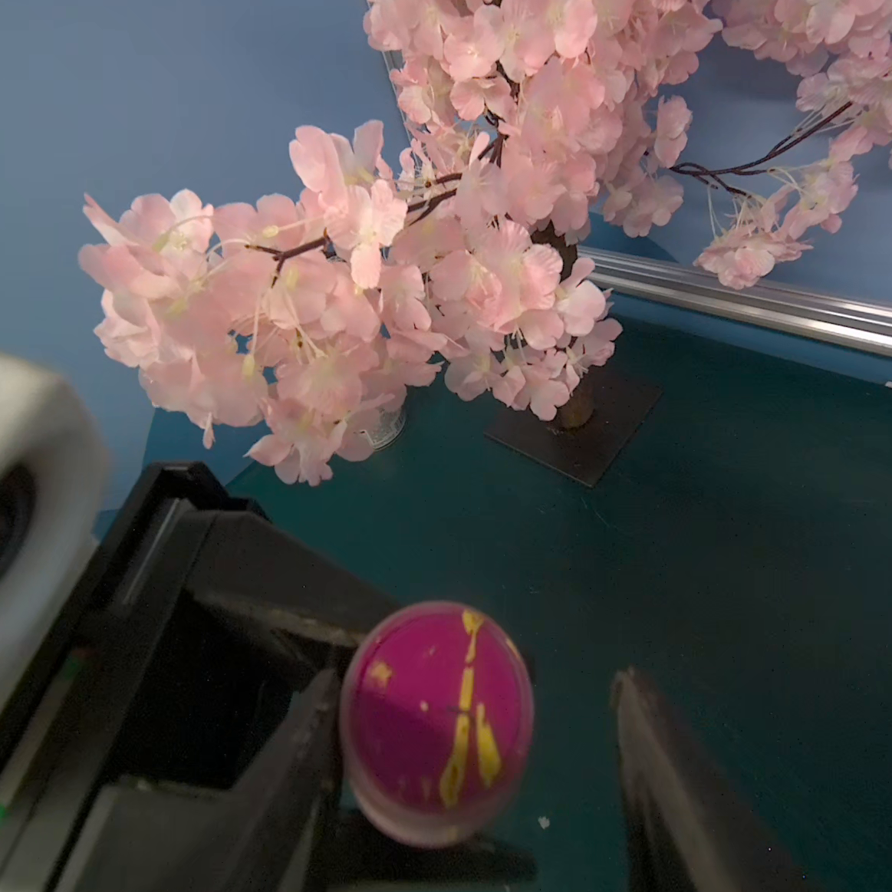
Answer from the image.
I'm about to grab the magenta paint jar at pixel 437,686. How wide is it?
3.2cm
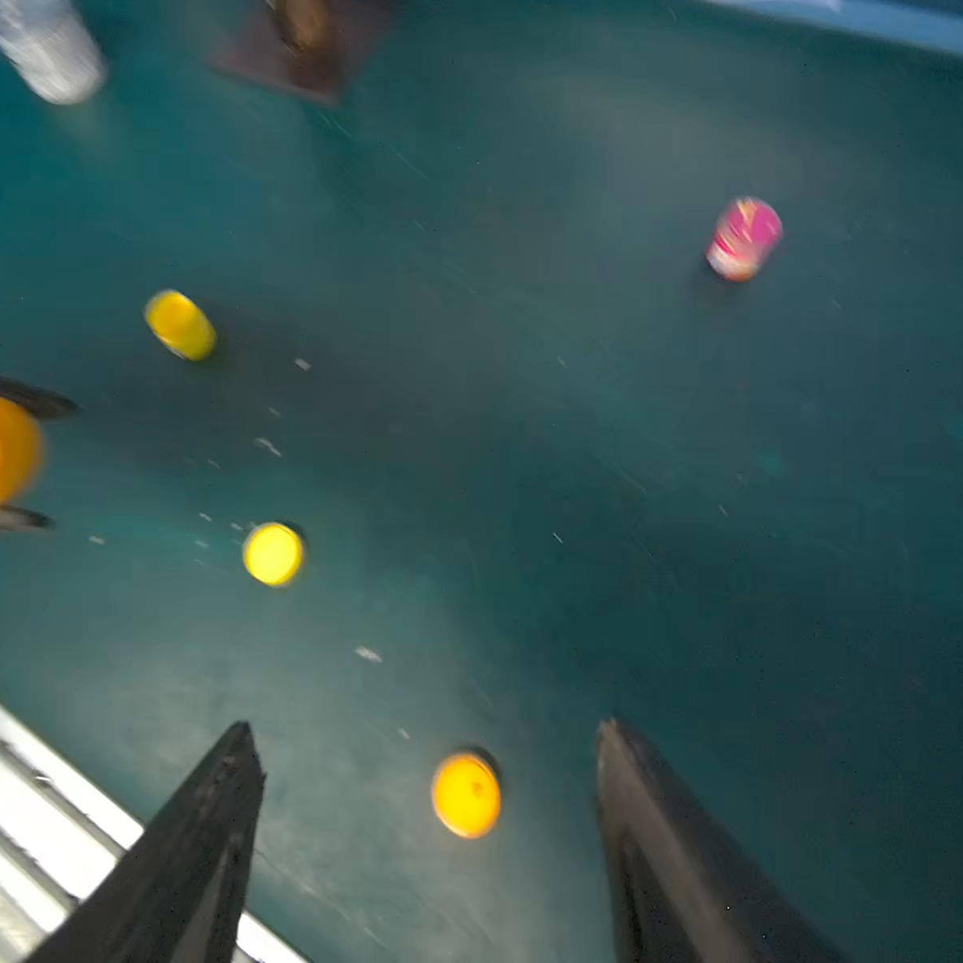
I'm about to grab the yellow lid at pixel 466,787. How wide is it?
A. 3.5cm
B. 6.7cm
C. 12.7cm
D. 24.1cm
A. 3.5cm
